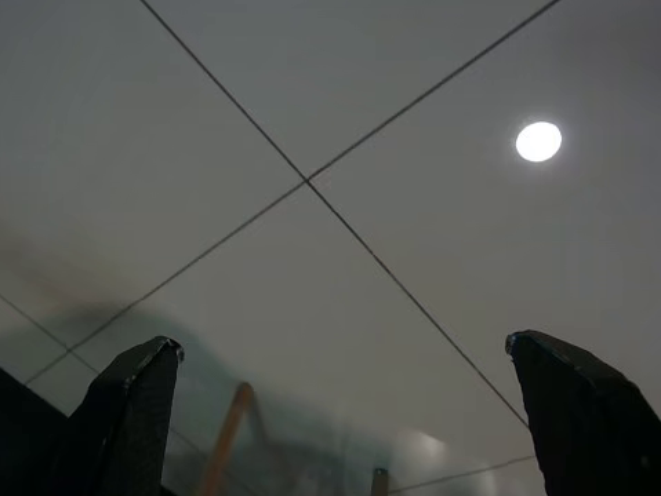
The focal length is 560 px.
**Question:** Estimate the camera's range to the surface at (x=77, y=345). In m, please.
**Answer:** about 1.080m

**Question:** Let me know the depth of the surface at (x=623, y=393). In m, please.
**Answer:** about 0.084m

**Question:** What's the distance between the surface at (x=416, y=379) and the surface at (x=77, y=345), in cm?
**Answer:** about 67.5cm

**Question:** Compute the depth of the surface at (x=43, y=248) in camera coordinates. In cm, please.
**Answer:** about 92.0cm

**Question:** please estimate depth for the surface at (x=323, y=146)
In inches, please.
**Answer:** about 26.2in

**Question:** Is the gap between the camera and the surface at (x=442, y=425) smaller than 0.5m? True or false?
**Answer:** false

